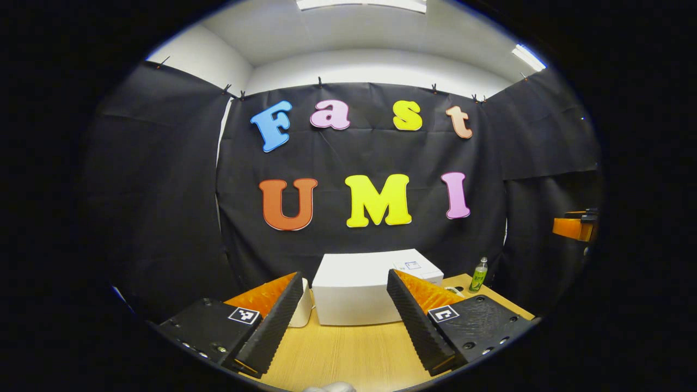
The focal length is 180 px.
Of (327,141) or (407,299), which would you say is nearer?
(407,299)

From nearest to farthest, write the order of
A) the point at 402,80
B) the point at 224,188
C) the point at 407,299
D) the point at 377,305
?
the point at 407,299, the point at 377,305, the point at 224,188, the point at 402,80

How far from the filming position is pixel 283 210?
817mm

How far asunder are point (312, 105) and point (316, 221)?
0.730m

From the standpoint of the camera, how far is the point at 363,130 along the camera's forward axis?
854mm

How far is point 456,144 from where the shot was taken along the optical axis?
0.840 m

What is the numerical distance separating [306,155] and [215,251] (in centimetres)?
75.2

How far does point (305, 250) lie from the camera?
0.811 metres

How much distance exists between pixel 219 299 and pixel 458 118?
6.092ft

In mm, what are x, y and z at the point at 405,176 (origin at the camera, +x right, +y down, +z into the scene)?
(302, -129, 858)

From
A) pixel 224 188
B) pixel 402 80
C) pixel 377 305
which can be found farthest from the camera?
pixel 402 80

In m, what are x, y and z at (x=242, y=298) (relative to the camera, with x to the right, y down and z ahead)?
(-0.070, 0.076, 0.082)

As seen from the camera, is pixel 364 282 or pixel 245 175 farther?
pixel 245 175

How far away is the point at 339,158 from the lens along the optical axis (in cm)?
84.6

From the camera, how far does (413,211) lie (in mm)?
855

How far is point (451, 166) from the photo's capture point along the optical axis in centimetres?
84.0

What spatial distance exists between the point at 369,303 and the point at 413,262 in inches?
8.61

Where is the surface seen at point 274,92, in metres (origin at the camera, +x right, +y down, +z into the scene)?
(-0.459, -0.751, 0.826)

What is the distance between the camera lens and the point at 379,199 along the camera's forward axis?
849mm

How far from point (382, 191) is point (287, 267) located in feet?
2.133

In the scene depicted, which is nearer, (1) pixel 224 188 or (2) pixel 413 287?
(2) pixel 413 287

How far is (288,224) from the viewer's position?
81.1 centimetres

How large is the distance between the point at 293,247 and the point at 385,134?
0.820 m
